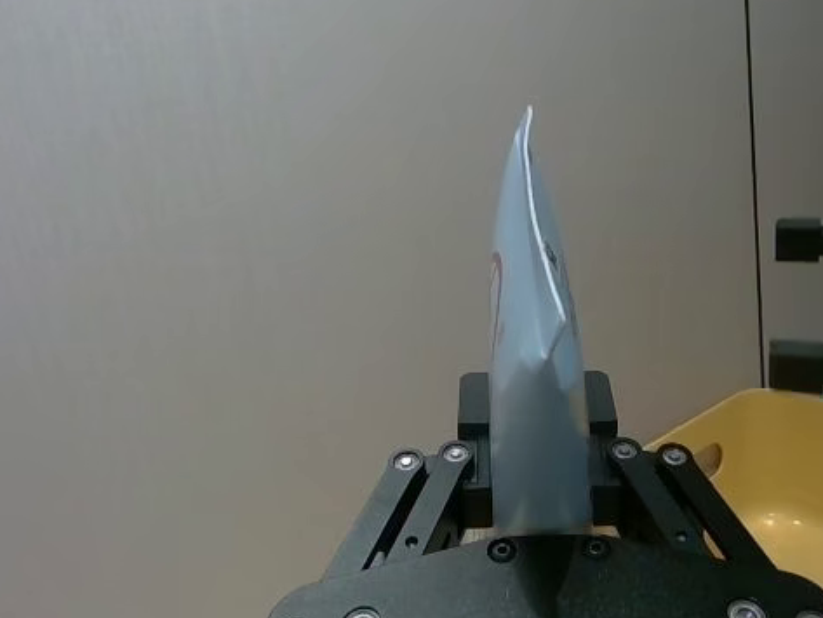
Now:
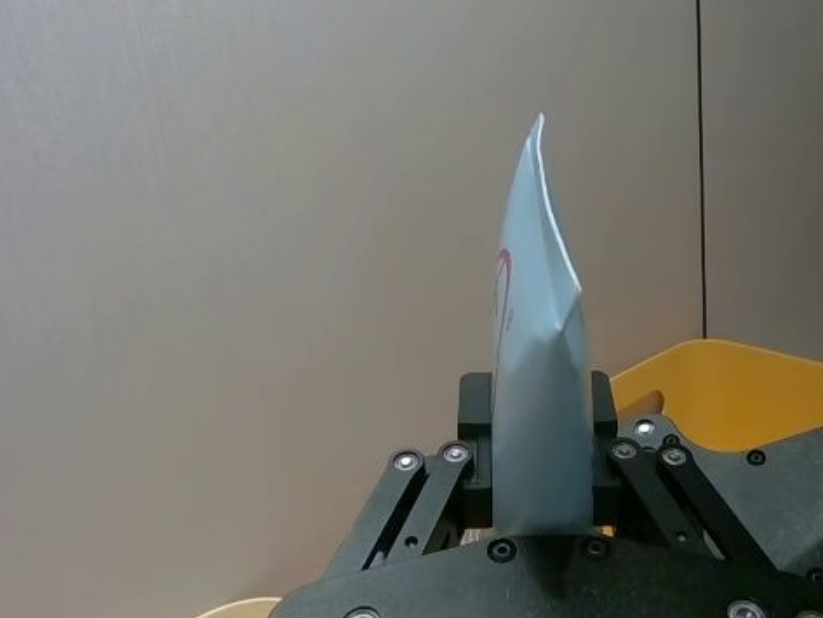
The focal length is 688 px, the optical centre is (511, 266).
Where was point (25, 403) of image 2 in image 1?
[86, 492]
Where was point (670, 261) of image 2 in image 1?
[725, 311]
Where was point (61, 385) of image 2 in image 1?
[121, 473]
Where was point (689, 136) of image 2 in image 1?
[742, 182]
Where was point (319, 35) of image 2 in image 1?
[368, 110]
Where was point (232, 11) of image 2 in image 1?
[282, 92]
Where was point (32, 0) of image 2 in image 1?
[91, 98]
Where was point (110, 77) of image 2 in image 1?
[165, 167]
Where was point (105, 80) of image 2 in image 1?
[160, 170]
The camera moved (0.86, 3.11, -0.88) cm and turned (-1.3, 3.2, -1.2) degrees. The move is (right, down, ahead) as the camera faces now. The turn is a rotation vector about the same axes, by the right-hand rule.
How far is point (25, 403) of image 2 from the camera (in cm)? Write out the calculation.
Same point in image 1: (86, 492)
Lens distortion: small
Without the rotation = (86, 492) rotated by (1.3, -3.2, 1.2) degrees = (30, 473)
Parallax in y = 473 - 403 = 70 px
Pixels from centre = 473 - 266 = 207 px
Depth = (focal length × move down - pixels from centre × move ahead) / parallax = (688 × 3.11 - 207 × (-0.88)) / 70 = (2139.68 - (-182.16)) / 70 = 2321.84 / 70 = 33.2 cm
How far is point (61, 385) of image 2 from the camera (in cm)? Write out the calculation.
Same point in image 1: (121, 473)
Lens distortion: small
Without the rotation = (121, 473) rotated by (1.3, -3.2, 1.2) degrees = (67, 454)
Parallax in y = 454 - 385 = 69 px
Pixels from centre = 454 - 266 = 188 px
Depth = (focal length × move down - pixels from centre × move ahead) / parallax = (688 × 3.11 - 188 × (-0.88)) / 69 = (2139.68 - (-165.44)) / 69 = 2305.12 / 69 = 33.4 cm
